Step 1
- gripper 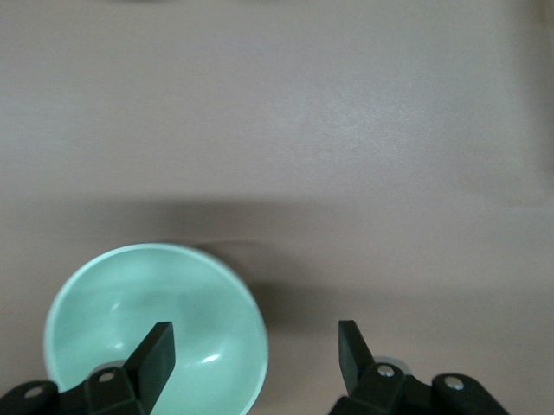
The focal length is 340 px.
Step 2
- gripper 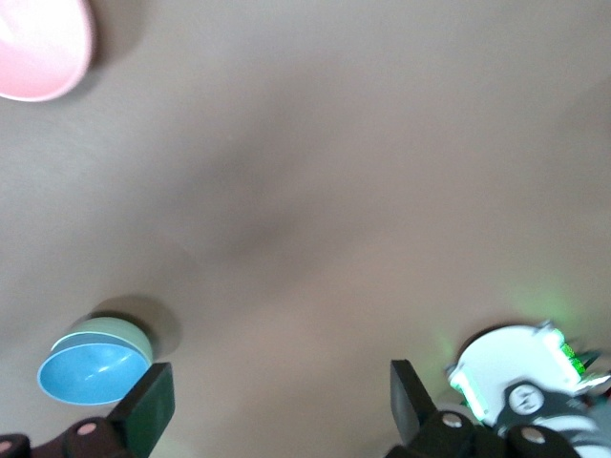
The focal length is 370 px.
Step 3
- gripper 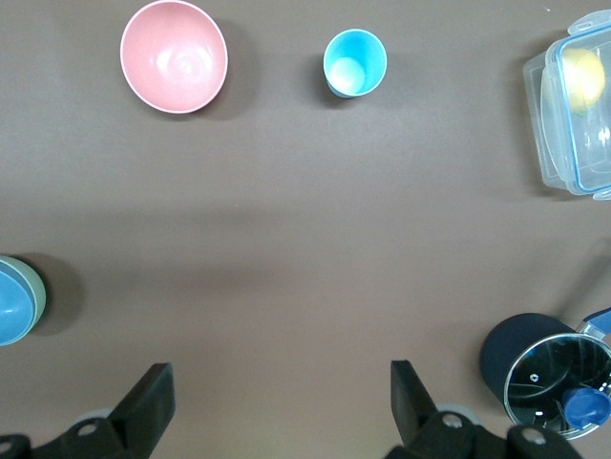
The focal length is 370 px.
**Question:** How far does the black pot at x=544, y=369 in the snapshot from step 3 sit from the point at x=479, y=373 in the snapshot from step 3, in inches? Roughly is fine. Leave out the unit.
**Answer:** 4

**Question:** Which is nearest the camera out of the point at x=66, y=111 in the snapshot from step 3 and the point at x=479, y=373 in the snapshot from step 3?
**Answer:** point at x=66, y=111 in the snapshot from step 3

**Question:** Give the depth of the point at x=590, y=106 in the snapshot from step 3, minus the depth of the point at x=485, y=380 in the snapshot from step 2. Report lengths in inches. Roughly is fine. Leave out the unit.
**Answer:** -3

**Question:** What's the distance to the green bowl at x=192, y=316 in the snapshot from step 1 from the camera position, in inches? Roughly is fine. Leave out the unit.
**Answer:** 10

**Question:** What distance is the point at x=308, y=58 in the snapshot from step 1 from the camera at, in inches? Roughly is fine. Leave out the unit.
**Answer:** 9

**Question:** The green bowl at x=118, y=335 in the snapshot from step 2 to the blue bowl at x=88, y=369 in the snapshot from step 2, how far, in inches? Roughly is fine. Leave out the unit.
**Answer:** 4

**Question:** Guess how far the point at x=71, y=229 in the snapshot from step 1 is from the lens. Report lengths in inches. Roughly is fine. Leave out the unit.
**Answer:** 10

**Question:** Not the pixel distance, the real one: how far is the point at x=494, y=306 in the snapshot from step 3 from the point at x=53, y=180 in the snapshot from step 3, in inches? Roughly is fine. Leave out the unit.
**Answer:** 28

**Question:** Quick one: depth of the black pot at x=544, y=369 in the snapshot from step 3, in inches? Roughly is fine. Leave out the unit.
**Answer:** 20

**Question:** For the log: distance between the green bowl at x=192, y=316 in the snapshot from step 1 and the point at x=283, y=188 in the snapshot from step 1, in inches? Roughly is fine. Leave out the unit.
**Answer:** 4

